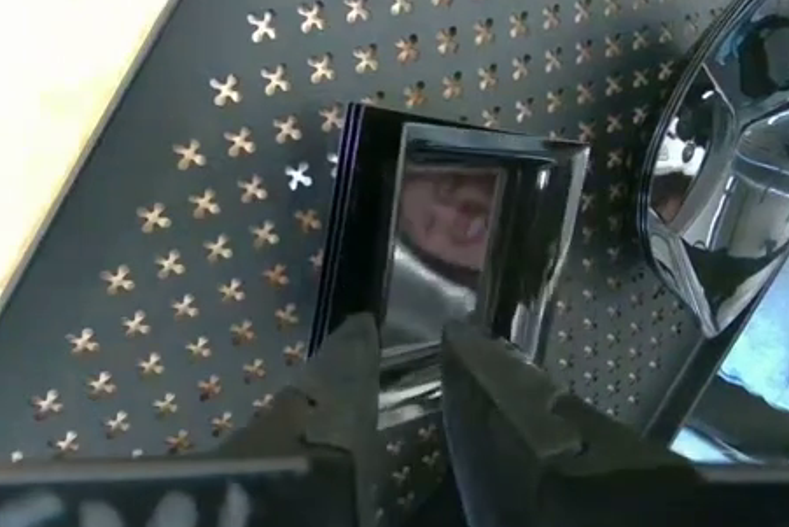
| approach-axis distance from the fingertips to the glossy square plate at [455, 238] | 3.4 cm |
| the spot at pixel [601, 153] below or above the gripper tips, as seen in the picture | above |
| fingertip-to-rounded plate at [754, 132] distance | 13.3 cm |
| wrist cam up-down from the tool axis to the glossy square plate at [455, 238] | 0.9 cm up |
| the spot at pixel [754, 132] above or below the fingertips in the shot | above |
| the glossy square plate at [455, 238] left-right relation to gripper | right |
